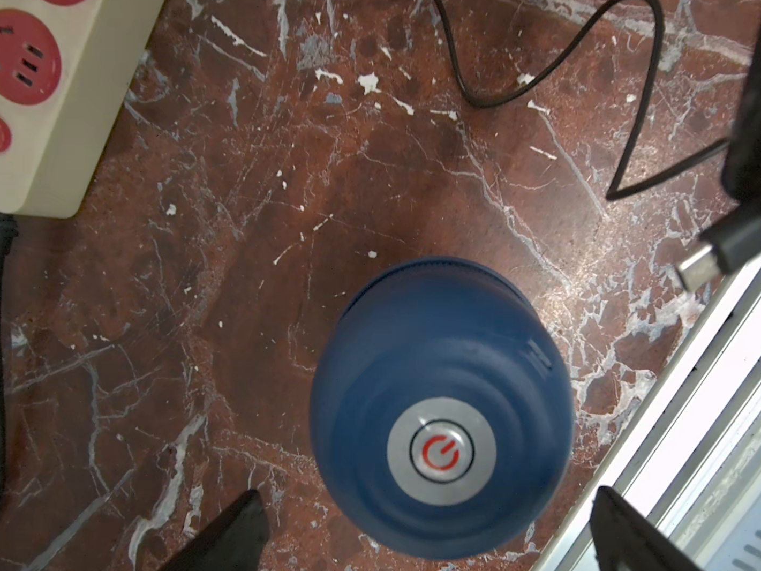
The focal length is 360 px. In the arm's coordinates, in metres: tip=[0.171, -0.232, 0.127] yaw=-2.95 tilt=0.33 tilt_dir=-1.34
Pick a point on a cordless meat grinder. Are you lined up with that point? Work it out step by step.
Cordless meat grinder: pixel (439, 406)
Going straight down, the gripper lands at: (423, 497)
Gap right in the image: about 0.004 m
Gap up in the image: about 0.025 m
Image right, in the arm's axes = (cos(yaw), sin(yaw)) = (cos(-2.95), sin(-2.95)) = (-0.982, -0.190)
Image up, in the arm's axes = (-sin(yaw), cos(yaw)) = (0.190, -0.982)
Move = gap right * image right + gap up * image up = 0.004 * (-0.982, -0.190) + 0.025 * (0.190, -0.982) = (0.001, -0.025) m
Target = tip + move = (0.171, -0.232) + (0.001, -0.025) = (0.172, -0.257) m
Length of the move = sqrt(0.001^2 + (-0.025)^2) = 0.025 m
Lined up (within 0.02 m)? 0.025 >= 0.02, so no
